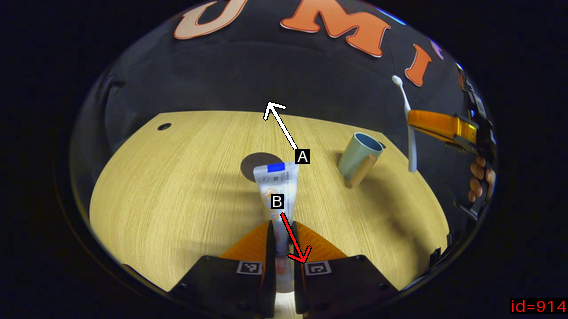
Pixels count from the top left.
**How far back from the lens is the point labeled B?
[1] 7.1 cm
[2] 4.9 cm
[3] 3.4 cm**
1

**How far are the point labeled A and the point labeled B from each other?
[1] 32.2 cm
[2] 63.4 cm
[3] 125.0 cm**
2

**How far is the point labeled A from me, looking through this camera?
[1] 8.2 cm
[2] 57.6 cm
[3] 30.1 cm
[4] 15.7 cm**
2

